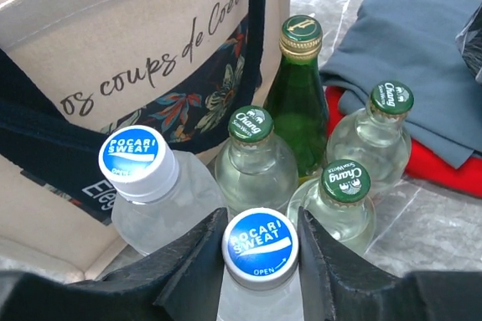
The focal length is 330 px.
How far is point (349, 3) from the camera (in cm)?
50.2
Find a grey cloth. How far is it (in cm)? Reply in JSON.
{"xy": [399, 39], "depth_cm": 38.6}
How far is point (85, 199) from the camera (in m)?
0.245
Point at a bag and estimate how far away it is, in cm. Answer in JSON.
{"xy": [161, 53], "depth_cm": 20.4}
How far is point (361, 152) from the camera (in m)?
0.238
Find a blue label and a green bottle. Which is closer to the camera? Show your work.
Blue label: pixel (260, 247), depth ≈ 12.2 cm
Green bottle: pixel (295, 102), depth ≈ 25.2 cm
Comparison: 12.2 < 25.2
Answer: blue label
